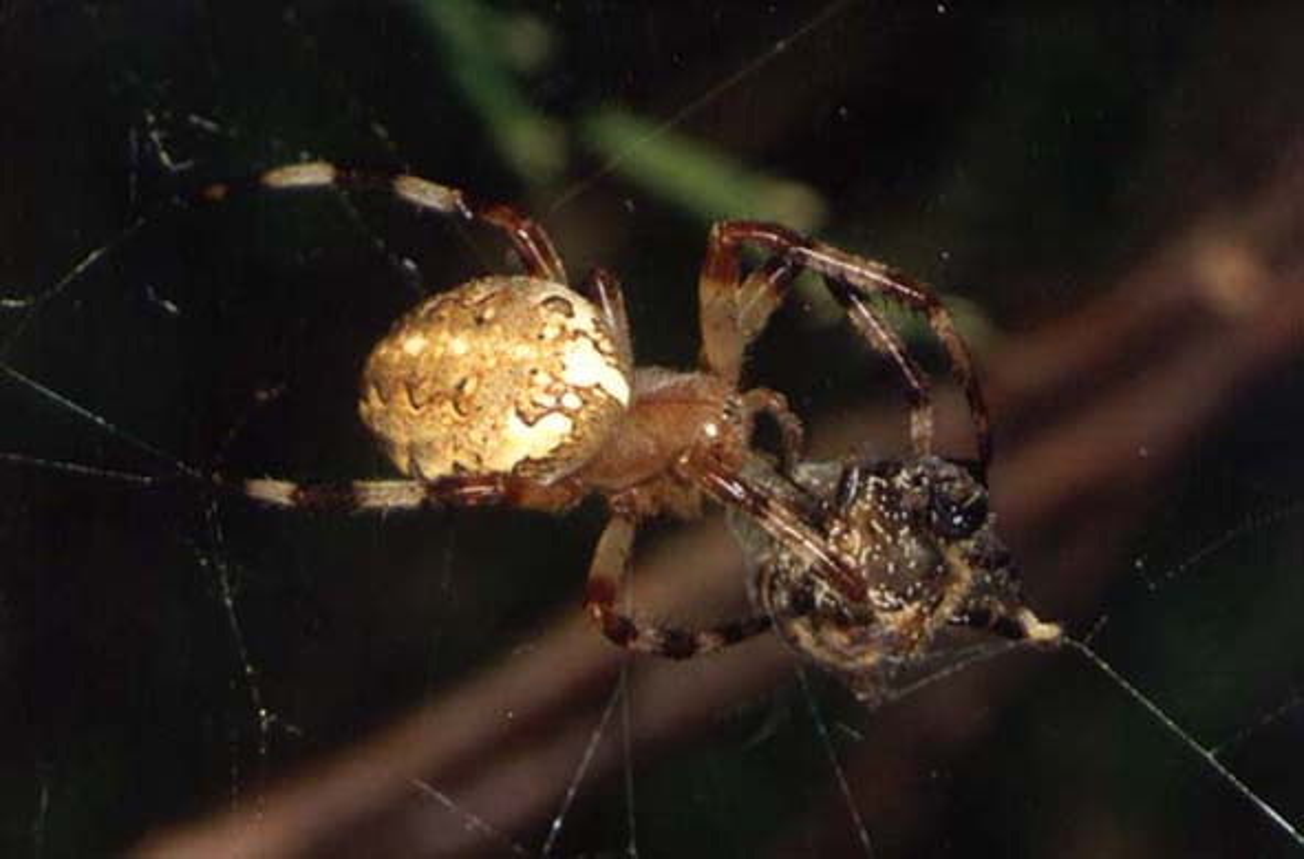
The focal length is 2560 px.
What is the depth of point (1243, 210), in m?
0.10
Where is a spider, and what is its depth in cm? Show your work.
Pixel: (612, 414)
Edges: (201, 195), (982, 467)
Apparent span = √((982 - 201)² + (467 - 195)²) = 827 px
Actual span ≈ 2.8 cm
Depth = focal length × actual span / apparent span = 2560 × 2.8 / 827 = 8.7 cm
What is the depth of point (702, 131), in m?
0.10
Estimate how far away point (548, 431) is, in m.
0.09
